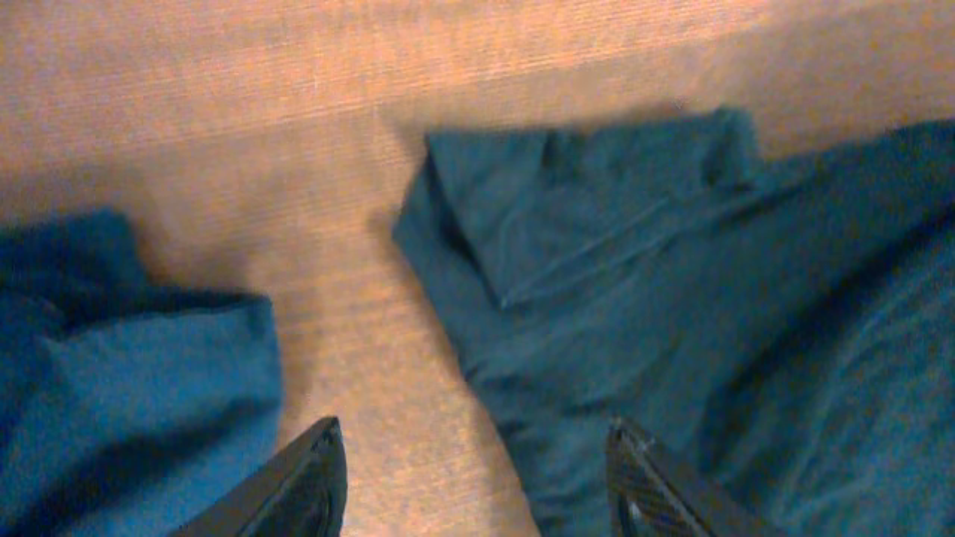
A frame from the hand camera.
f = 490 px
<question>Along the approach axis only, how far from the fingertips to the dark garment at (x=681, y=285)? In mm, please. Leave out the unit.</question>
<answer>121</answer>
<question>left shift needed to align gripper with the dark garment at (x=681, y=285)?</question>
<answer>No</answer>
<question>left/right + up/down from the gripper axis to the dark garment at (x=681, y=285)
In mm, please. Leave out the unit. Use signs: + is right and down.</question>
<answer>91, 30</answer>
